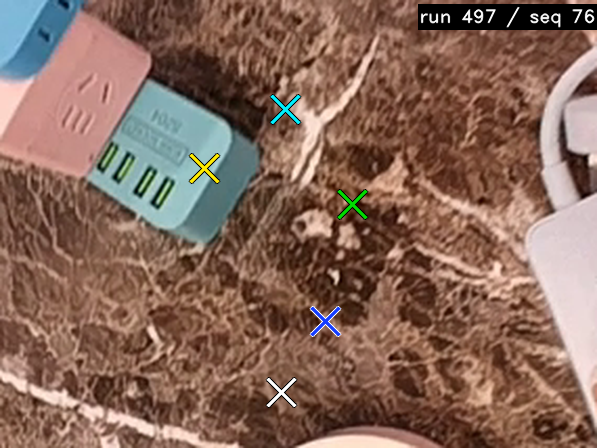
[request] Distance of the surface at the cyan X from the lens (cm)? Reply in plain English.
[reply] The camera is separated from the surface at the cyan X by 30.0 centimeters.
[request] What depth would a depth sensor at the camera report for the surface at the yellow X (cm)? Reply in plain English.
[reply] The depth of the surface at the yellow X is 27.1 centimeters.
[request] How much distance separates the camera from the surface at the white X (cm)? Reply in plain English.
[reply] In camera coordinates, the surface at the white X has a depth of 27.9 centimeters.
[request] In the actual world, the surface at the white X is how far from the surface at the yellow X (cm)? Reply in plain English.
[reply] The 3D distance between the surface at the white X and the surface at the yellow X comes to 9.3 centimeters.
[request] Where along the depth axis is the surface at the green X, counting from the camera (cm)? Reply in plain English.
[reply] Measured from the camera, the surface at the green X is 28.5 centimeters away.
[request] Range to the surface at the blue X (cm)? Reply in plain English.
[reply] The surface at the blue X lies at roughly 27.9 centimeters from the camera.
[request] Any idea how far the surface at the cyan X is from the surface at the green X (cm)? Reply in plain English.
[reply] Going straight from the surface at the cyan X to the surface at the green X covers 5.1 centimeters.
